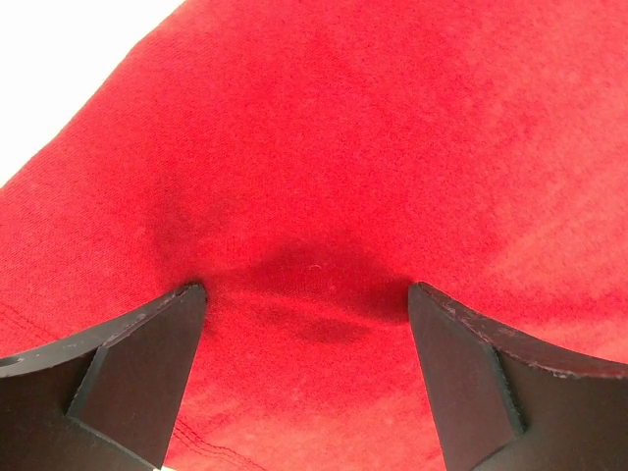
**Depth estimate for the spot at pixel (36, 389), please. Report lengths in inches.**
2.5 in

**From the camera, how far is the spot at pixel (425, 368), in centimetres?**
12.3 cm

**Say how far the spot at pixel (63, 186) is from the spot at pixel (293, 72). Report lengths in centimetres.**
8.1 cm

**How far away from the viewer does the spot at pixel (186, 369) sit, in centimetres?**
13.3 cm

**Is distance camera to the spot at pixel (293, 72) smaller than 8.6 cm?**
No

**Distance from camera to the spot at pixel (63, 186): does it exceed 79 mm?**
Yes

